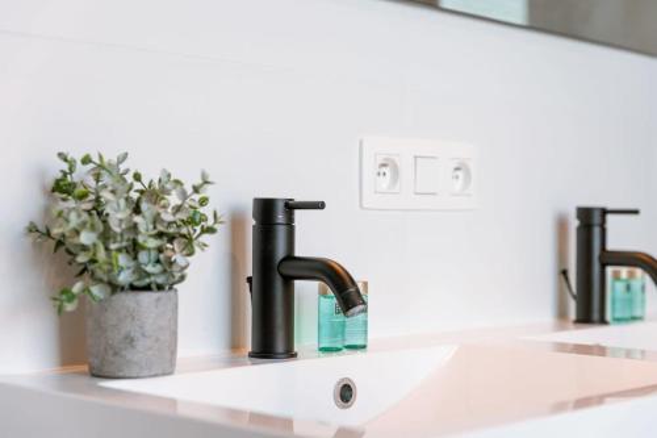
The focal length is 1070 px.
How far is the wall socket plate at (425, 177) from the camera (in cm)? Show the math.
Opposite edges: (359, 172), (476, 174)
Actual size: about 15.6 cm
Apparent size = sqrt((476 - 359)^2 + (174 - 172)^2) = 117 px
Distance = focal length * actual size / apparent size = 1070 * 15.6 / 117 = 142.7 cm
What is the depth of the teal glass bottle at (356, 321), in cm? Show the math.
Opposite edges: (358, 281), (355, 349)
Actual size: about 8.0 cm
Apparent size = sqrt((358 - 355)^2 + (349 - 281)^2) = 68 px
Distance = focal length * actual size / apparent size = 1070 * 8.0 / 68 = 125.9 cm
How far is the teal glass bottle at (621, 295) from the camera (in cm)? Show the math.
Opposite edges: (620, 268), (620, 322)
Actual size: about 8.1 cm
Apparent size = 322 - 268 = 54 px
Distance = focal length * actual size / apparent size = 1070 * 8.1 / 54 = 160.5 cm
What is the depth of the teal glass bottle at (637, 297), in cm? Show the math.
Opposite edges: (635, 268), (639, 320)
Actual size: about 7.9 cm
Apparent size = sqrt((639 - 635)^2 + (320 - 268)^2) = 52 px
Distance = focal length * actual size / apparent size = 1070 * 7.9 / 52 = 162.6 cm
